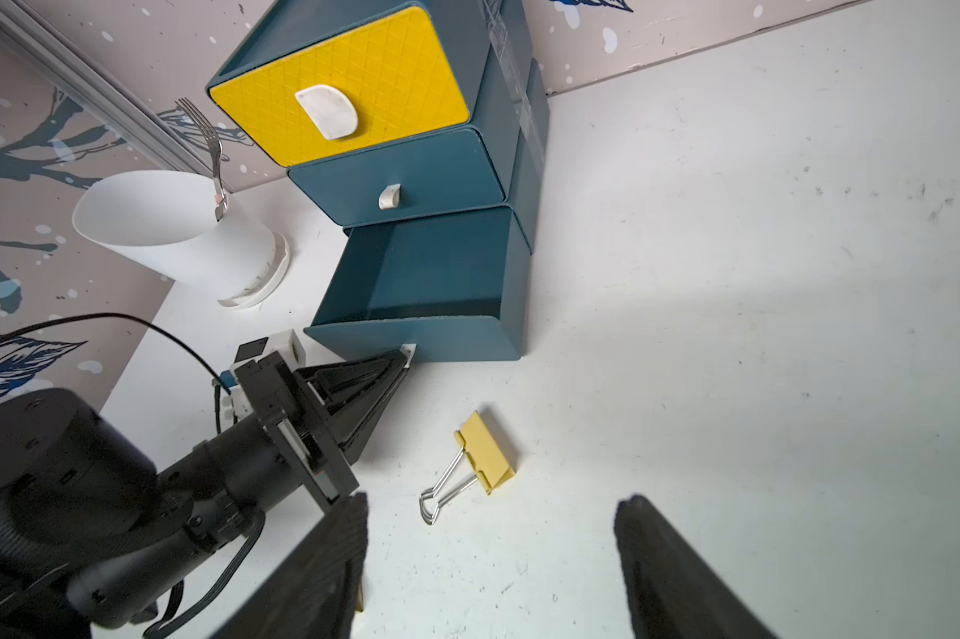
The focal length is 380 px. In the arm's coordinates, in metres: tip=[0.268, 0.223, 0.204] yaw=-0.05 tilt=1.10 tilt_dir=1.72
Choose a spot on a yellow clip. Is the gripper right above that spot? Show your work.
Yellow clip: at (484, 454)
Where the gripper would land: (595, 552)
Error right in the image ≈ -0.072 m
Error up in the image ≈ 0.058 m
Image right, in the arm's axes = (cos(yaw), sin(yaw)) = (cos(-0.05), sin(-0.05)) = (0.999, -0.050)
Image up, in the arm's axes = (-sin(yaw), cos(yaw)) = (0.050, 0.999)
Move = error right · image right + error up · image up = -0.072 · (0.999, -0.050) + 0.058 · (0.050, 0.999) = (-0.069, 0.062) m
Target = tip + move = (0.268, 0.223) + (-0.069, 0.062) = (0.199, 0.285) m
Distance to move = √((-0.069)² + 0.062²) = 0.093 m
Lined up (within 0.02 m)? 0.093 ≥ 0.02, so no
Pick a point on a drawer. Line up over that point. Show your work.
Drawer: at (371, 28)
Where the gripper would land: (595, 552)
Error right in the image ≈ -0.066 m
Error up in the image ≈ 0.231 m
Image right, in the arm's axes = (cos(yaw), sin(yaw)) = (cos(-0.05), sin(-0.05)) = (0.999, -0.050)
Image up, in the arm's axes = (-sin(yaw), cos(yaw)) = (0.050, 0.999)
Move = error right · image right + error up · image up = -0.066 · (0.999, -0.050) + 0.231 · (0.050, 0.999) = (-0.054, 0.234) m
Target = tip + move = (0.268, 0.223) + (-0.054, 0.234) = (0.214, 0.457) m
Distance to move = √((-0.054)² + 0.234²) = 0.240 m
Lined up to begin with (within 0.02 m)? 0.240 ≥ 0.02, so no
